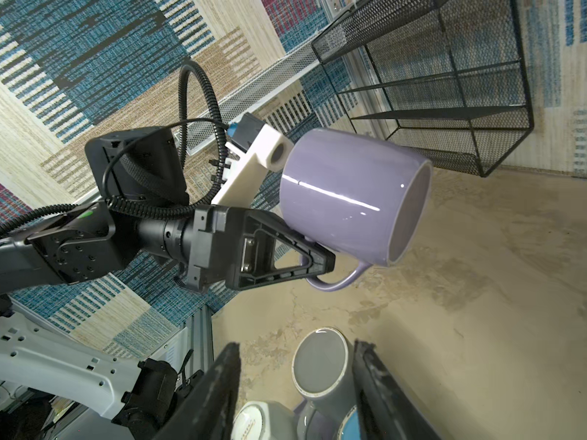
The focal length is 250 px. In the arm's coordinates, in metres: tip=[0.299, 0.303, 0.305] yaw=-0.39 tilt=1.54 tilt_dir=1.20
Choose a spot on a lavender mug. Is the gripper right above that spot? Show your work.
Lavender mug: pixel (349, 205)
Going straight down, the gripper lands: below the image
Gap right in the image ≈ 0.040 m
Gap up in the image ≈ 0.086 m
Image right, in the arm's axes = (cos(yaw), sin(yaw)) = (cos(-0.39), sin(-0.39)) = (0.925, -0.380)
Image up, in the arm's axes = (-sin(yaw), cos(yaw)) = (0.380, 0.925)
Move = gap right × image right + gap up × image up = 0.040 × (0.925, -0.380) + 0.086 × (0.380, 0.925) = (0.070, 0.064) m
New position = tip + move = (0.299, 0.303) + (0.070, 0.064) = (0.369, 0.367) m
Length of the move = √(0.070² + 0.064²) = 0.095 m
Lined up (within 0.02 m)? 0.095 ≥ 0.02, so no
